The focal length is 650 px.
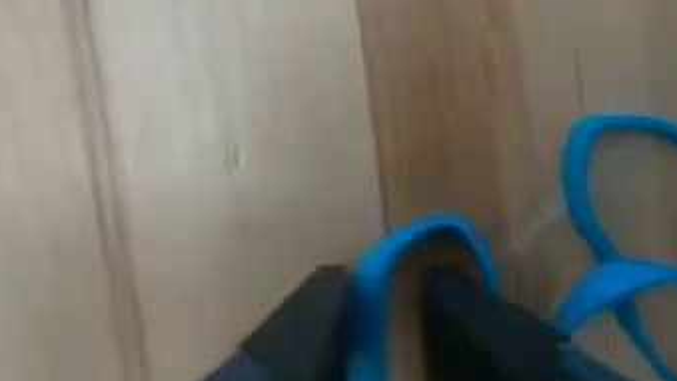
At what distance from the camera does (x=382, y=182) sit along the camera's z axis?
0.343ft

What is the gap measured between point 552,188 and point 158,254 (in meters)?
0.07

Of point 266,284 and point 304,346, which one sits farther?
point 266,284

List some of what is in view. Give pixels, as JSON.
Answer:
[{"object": "blue rubber band", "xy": [380, 268]}]

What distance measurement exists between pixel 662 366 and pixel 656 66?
4.9 cm

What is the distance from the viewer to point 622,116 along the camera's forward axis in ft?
0.34

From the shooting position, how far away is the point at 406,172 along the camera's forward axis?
0.343 ft

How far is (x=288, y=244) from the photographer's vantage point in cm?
10.6

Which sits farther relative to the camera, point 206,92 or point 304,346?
point 206,92

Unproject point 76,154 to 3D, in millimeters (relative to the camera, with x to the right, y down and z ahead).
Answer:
(-42, -6, 103)

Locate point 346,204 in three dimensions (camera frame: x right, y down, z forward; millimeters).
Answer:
(1, 2, 105)

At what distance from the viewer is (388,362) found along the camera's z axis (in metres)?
0.10

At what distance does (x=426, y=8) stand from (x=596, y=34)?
0.03 metres

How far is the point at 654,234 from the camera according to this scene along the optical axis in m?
0.11

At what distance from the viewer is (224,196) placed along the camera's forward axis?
0.10m

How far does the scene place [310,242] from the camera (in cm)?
10.6
